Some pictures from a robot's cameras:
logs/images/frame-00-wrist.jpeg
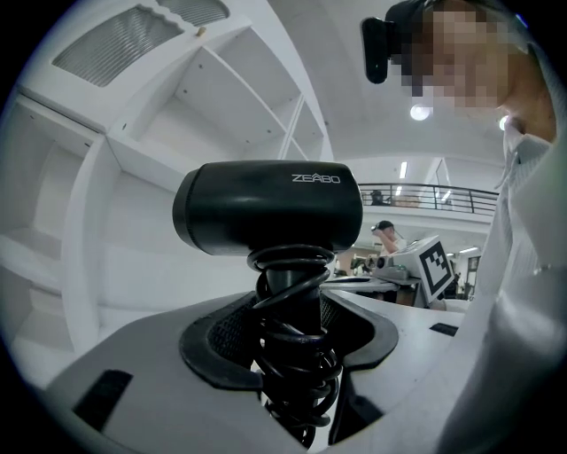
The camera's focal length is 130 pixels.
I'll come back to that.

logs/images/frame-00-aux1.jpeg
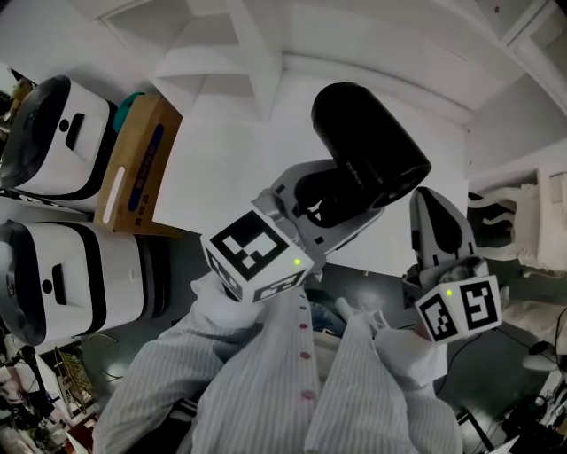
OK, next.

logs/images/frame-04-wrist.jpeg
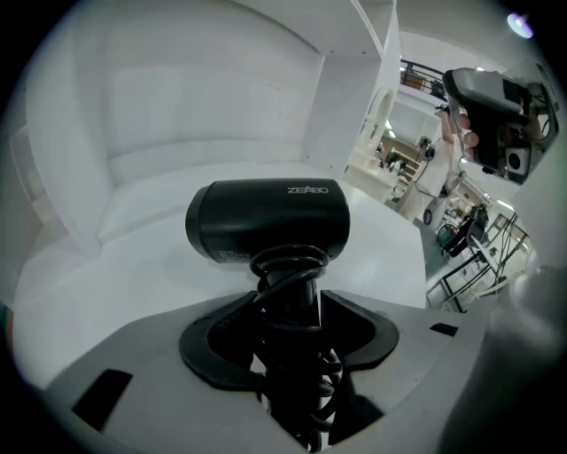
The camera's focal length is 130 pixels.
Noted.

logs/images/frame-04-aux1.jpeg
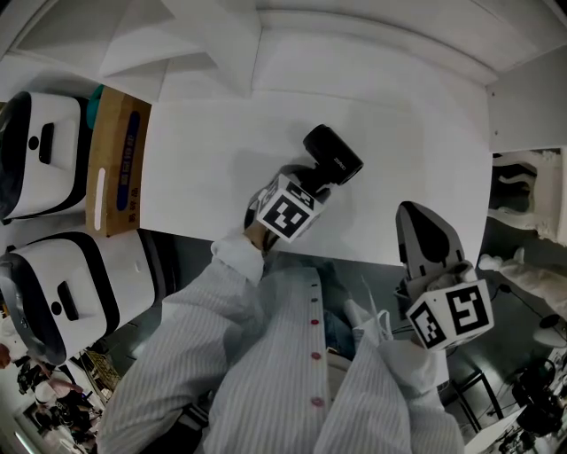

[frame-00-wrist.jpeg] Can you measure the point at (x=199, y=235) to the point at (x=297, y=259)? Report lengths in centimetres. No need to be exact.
It comes to 8 cm.
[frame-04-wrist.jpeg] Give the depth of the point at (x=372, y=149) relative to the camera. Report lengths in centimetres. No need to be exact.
121 cm from the camera.
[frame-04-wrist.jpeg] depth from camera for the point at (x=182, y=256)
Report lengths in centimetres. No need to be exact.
Roughly 14 cm.
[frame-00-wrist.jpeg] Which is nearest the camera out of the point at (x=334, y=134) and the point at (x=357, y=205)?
The point at (x=357, y=205), by the look of it.
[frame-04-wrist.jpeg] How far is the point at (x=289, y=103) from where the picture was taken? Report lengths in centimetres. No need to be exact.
Maybe 40 cm.
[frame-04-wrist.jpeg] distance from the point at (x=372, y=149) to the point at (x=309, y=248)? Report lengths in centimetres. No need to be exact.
That's roughly 169 cm.
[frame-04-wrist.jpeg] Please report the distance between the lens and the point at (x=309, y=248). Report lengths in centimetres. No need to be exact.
Roughly 10 cm.
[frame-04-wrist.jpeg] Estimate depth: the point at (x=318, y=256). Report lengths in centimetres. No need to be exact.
The depth is 10 cm.
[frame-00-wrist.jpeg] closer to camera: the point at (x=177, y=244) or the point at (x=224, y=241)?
Closer: the point at (x=224, y=241)
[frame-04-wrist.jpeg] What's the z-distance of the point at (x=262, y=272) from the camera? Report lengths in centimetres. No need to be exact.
I'd say 11 cm.
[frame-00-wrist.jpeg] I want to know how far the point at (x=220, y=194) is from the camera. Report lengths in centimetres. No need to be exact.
Roughly 9 cm.
